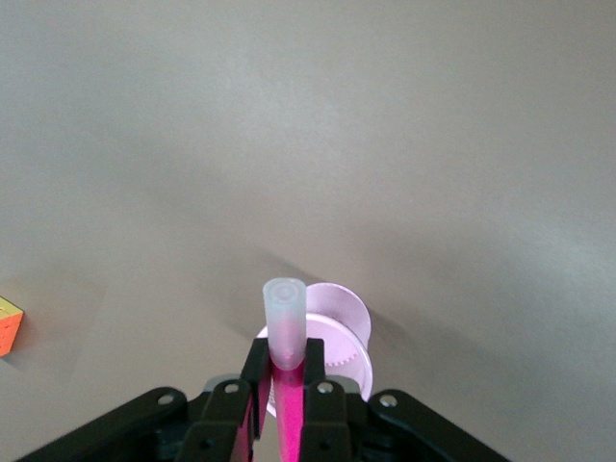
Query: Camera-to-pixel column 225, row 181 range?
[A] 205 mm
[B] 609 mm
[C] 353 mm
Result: C
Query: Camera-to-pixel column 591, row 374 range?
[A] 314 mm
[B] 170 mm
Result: A
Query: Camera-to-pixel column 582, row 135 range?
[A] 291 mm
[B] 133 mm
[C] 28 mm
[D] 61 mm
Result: A
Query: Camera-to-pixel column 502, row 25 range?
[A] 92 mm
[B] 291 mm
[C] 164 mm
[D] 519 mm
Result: B
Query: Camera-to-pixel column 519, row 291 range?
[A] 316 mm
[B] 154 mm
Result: A
